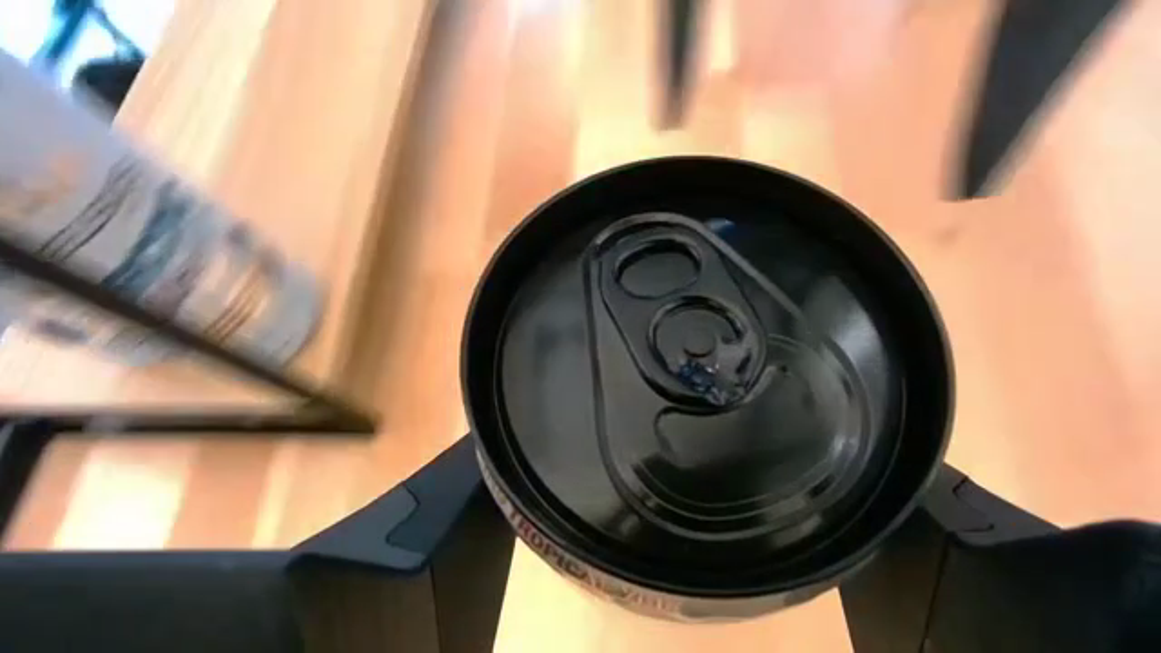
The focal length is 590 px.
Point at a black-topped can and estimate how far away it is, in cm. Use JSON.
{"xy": [708, 360], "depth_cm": 7.3}
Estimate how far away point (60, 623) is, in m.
0.04
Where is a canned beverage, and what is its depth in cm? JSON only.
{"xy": [102, 211], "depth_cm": 16.9}
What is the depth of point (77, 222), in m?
0.16
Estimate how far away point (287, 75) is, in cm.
35.0
